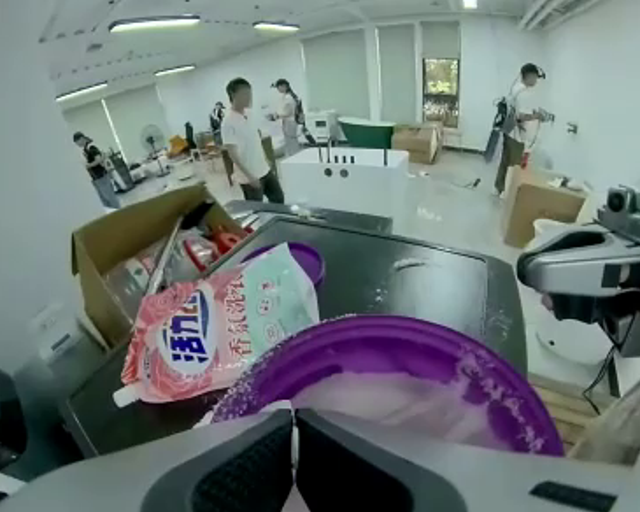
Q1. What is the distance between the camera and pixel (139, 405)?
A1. 25.6 cm

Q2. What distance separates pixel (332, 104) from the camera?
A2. 530.9 cm

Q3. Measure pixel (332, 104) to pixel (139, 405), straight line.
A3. 611.9 cm

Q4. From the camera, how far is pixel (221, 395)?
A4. 27.1 cm

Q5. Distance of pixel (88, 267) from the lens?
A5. 55.3 cm

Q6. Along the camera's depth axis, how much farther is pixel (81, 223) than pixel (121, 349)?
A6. 56.6 cm

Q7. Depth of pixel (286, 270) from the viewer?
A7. 34.3 cm

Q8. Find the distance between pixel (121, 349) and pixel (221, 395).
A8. 20.3 cm

